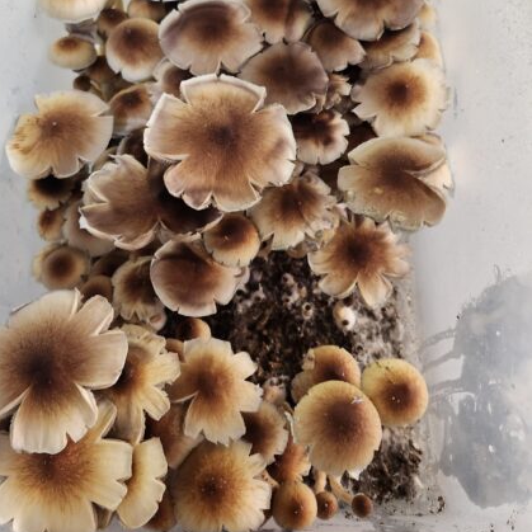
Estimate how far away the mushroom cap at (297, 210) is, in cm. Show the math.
Opposite edges: (258, 230), (333, 195)
Actual span ≈ 4.4 cm
Span in the image = √((333 − 258)² + (230 − 195)²) = 83 px
Focal length ≈ 560 px
Distance from the camera = focal length × actual span ÷ span in the image = 560 × 4.4 ÷ 83 = 29.7 cm
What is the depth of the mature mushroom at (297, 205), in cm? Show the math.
Opposite edges: (258, 230), (333, 195)
Actual span ≈ 4.4 cm
Span in the image = √((333 − 258)² + (230 − 195)²) = 83 px
Distance from the camera = focal length × actual span ÷ span in the image = 560 × 4.4 ÷ 83 = 29.7 cm
